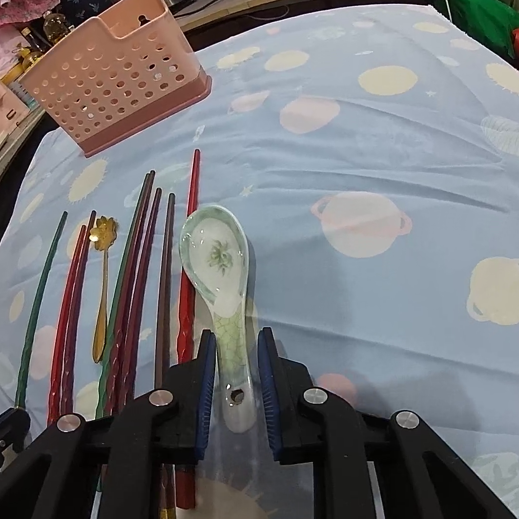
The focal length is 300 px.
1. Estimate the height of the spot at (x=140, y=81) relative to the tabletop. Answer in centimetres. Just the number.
5.0
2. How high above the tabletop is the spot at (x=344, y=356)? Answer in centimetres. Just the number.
0.0
